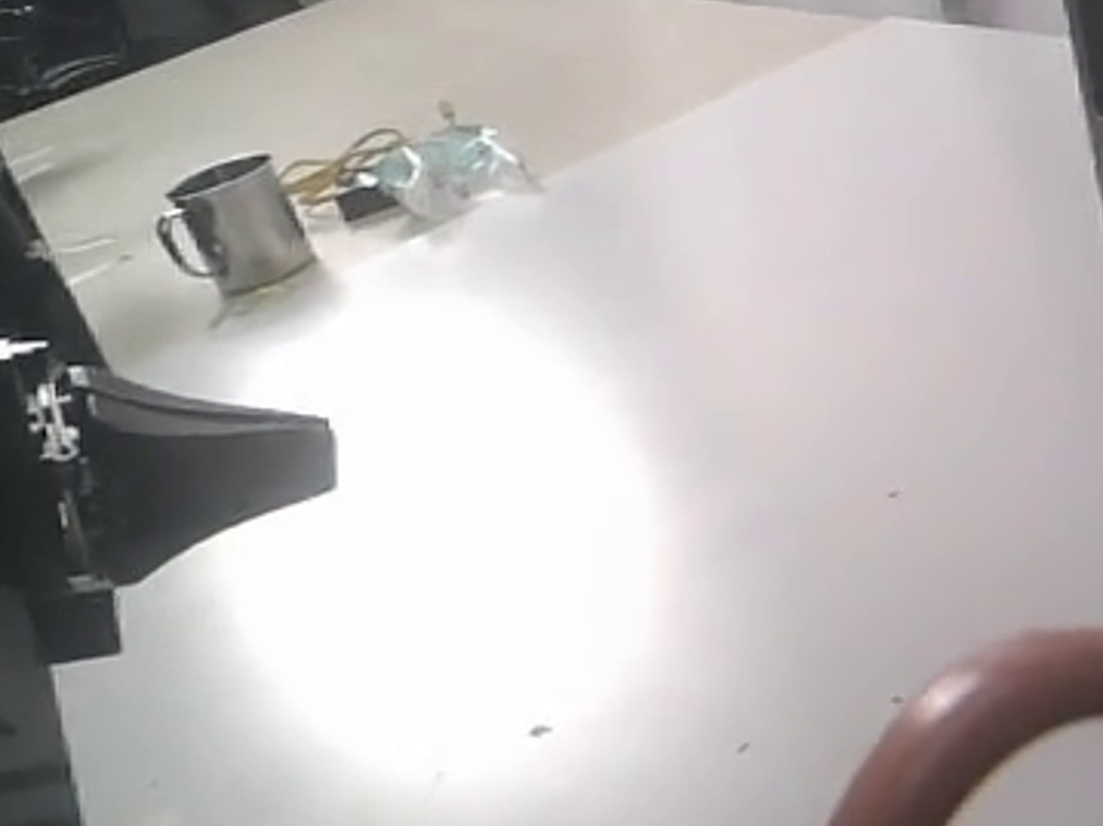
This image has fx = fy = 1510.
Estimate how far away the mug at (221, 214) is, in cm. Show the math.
Physical size ≈ 10.9 cm
Endpoints: (201, 170), (255, 287)
Size in the image = sqrt((255 - 201)^2 + (287 - 170)^2) = 129 px
Depth = focal length * physical size / size in the image = 1510 * 10.9 / 129 = 127.6 cm
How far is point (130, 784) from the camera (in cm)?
62.7
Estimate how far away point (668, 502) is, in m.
0.71
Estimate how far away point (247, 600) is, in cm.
74.2
